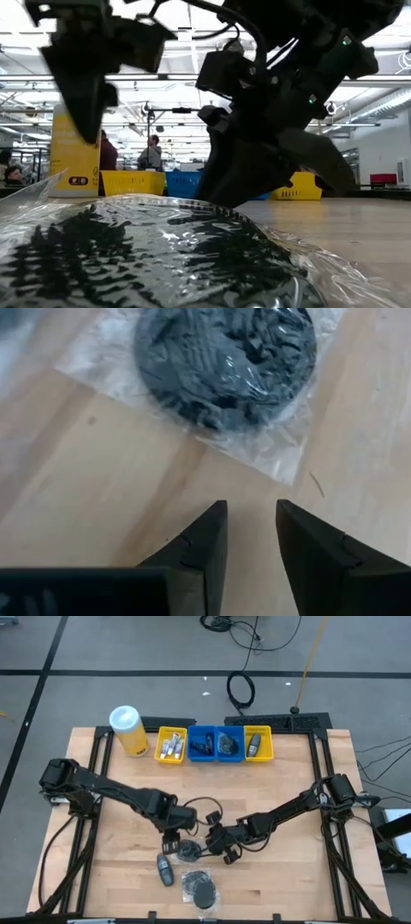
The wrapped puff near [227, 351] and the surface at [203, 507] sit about 0.070 m from each other.
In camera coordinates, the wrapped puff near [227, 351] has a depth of 0.124 m.
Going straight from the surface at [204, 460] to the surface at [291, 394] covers 0.056 m.
